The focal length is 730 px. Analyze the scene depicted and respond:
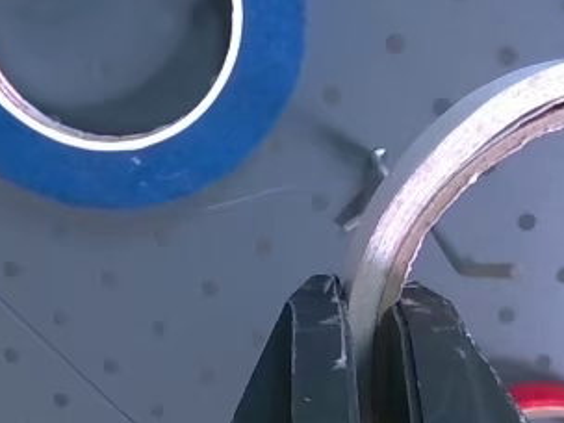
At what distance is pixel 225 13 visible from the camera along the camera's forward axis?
22.7 cm

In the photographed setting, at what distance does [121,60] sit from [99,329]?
0.316 feet

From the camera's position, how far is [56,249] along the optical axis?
0.257m

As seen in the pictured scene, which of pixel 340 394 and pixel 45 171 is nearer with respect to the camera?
pixel 340 394

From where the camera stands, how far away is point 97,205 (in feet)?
0.775

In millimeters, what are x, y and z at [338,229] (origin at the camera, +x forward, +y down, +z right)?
(251, 6, 19)

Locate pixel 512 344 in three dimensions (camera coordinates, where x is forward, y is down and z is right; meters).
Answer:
(0.264, 0.048, 0.084)

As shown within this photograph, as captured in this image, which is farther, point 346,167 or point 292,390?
point 346,167

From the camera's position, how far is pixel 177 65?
0.234 metres

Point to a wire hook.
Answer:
(464, 264)

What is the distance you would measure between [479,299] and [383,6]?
4.17 inches

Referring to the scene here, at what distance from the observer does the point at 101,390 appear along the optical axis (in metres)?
0.274

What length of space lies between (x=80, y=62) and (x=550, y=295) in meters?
0.176

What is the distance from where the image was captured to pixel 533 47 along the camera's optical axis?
0.231m

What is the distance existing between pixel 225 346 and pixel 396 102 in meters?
0.105

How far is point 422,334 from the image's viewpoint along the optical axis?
97mm

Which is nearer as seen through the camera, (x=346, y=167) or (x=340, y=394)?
(x=340, y=394)

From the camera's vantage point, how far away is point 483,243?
0.828 ft
